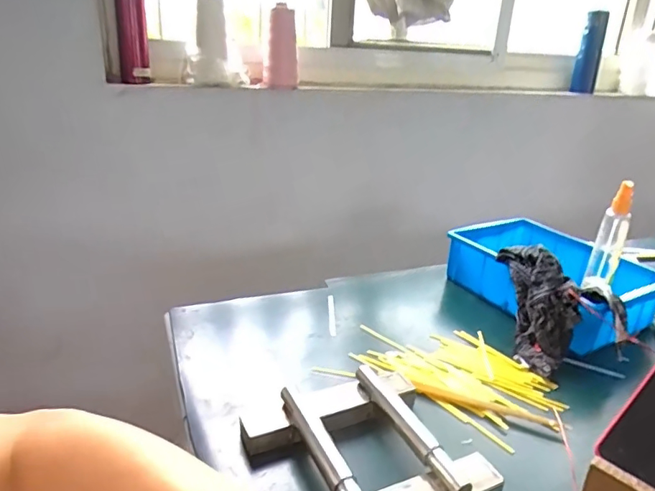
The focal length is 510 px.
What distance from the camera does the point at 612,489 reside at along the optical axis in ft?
1.393

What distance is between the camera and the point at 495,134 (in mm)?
1563

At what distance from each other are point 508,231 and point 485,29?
66.8 cm

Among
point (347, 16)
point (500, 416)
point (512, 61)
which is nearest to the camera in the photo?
point (500, 416)

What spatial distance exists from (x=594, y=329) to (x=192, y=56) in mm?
836

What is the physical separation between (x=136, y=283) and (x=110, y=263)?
9.0 centimetres

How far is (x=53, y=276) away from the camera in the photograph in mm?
1230

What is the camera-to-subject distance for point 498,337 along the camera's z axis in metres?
0.805

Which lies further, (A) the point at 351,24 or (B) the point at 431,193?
(B) the point at 431,193

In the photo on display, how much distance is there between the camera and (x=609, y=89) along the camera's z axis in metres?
1.494

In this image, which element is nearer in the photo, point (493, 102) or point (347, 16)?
point (347, 16)

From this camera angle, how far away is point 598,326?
676 millimetres

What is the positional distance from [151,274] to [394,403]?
1086mm

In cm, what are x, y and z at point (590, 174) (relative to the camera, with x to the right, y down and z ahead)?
(83.6, -22.7, 161.6)

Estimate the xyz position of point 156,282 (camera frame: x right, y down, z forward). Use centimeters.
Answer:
(-49.5, 10.7, 147.6)

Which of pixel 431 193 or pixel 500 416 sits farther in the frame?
pixel 431 193

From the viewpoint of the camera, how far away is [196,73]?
3.359 feet

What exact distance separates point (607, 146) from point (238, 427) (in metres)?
1.499

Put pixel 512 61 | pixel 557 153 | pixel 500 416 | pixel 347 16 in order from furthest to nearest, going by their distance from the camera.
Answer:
pixel 557 153, pixel 512 61, pixel 347 16, pixel 500 416

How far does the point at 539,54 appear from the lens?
147.2 centimetres

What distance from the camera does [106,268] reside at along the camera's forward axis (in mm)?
1383

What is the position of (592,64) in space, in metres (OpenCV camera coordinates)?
(0.741, -0.506, 1.425)

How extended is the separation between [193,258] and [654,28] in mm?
1487
